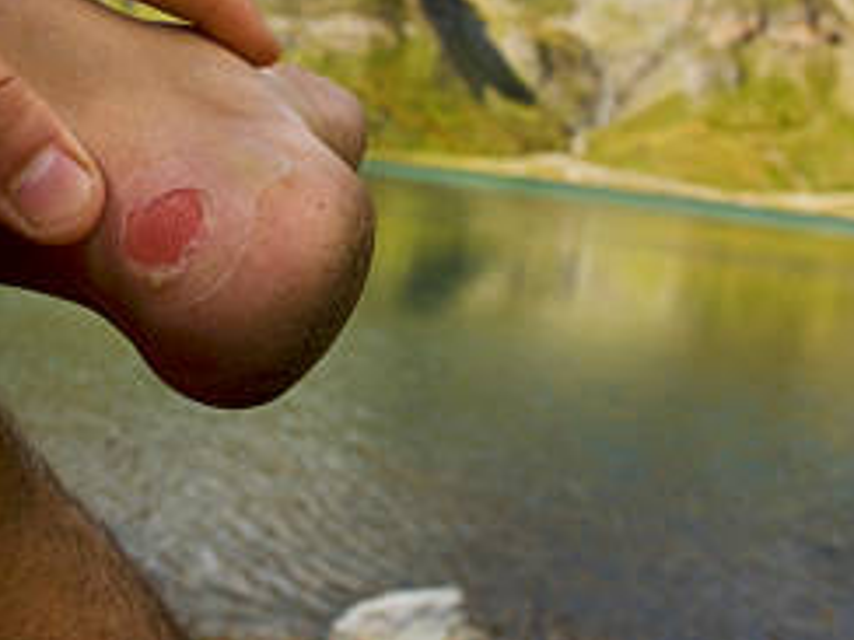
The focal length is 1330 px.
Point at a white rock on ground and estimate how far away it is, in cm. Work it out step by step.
Location: (407, 631)
Edges: (327, 634), (481, 631)
Size in the image = √((481 − 327)² + (634 − 631)²) = 154 px
True size ≈ 17.7 cm
Distance = focal length × true size ÷ size in the image = 1330 × 17.7 ÷ 154 = 152.9 cm
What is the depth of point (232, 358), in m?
0.344
